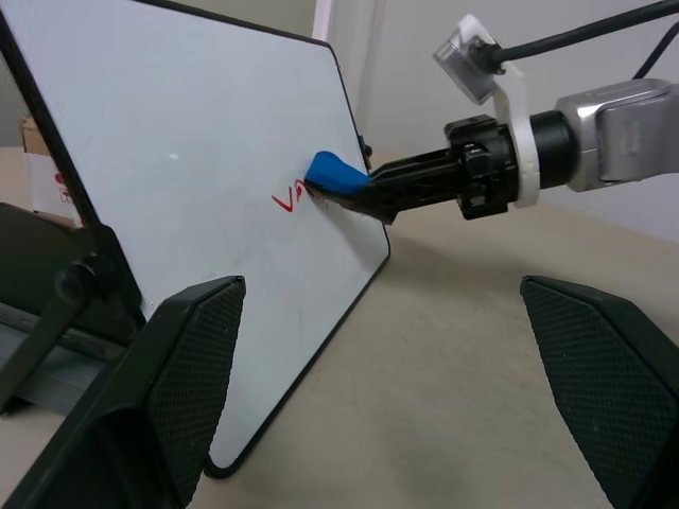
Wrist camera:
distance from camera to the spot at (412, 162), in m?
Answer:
0.274 m
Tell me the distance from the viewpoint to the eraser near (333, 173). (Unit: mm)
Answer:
276 mm
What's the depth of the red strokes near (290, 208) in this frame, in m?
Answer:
0.260 m
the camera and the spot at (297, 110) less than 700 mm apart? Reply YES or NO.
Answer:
YES
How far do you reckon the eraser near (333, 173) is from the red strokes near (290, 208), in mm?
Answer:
40 mm
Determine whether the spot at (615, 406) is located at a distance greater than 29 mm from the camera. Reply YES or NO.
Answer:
YES
